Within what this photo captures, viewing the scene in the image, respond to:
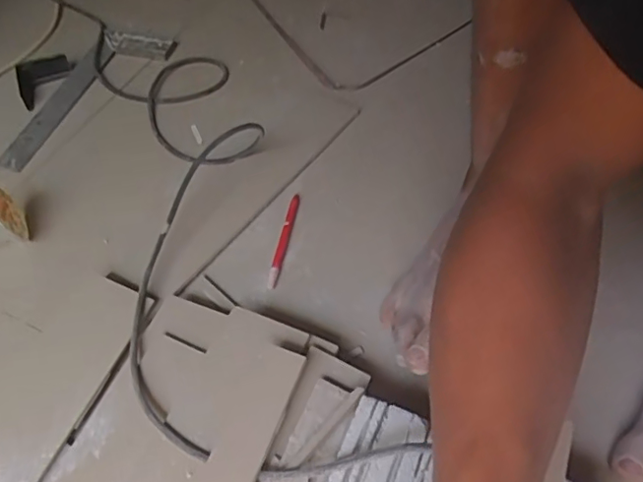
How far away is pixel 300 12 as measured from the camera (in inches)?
35.36

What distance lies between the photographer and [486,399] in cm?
27.4

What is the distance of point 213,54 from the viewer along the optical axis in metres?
0.79

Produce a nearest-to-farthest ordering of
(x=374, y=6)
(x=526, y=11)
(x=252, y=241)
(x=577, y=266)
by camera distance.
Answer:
(x=577, y=266), (x=526, y=11), (x=252, y=241), (x=374, y=6)

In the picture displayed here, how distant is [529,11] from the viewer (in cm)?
39.0

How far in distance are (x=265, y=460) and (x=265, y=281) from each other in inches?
7.92

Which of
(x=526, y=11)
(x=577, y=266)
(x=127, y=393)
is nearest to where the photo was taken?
(x=577, y=266)

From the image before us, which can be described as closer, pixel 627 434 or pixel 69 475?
pixel 69 475

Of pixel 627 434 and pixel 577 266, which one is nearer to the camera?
pixel 577 266

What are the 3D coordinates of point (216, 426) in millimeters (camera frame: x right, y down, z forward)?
(-85, 149, 439)

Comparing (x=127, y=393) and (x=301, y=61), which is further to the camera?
(x=301, y=61)

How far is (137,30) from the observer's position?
82.1cm

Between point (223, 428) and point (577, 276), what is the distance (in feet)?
0.93

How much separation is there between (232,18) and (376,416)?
0.67 metres

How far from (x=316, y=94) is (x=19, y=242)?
0.41 meters

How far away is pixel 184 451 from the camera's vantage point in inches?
16.91

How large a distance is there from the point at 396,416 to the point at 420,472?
1.67 inches

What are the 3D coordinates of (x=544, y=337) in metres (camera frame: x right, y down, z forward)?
(0.114, 0.050, 0.293)

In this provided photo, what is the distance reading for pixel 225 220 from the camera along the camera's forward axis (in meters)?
0.62

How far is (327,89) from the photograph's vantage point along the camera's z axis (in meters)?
0.76

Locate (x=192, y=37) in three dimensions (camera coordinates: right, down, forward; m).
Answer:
(-0.194, -0.306, 0.820)

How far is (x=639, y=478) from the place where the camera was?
45.8 cm

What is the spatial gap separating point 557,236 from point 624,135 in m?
0.06
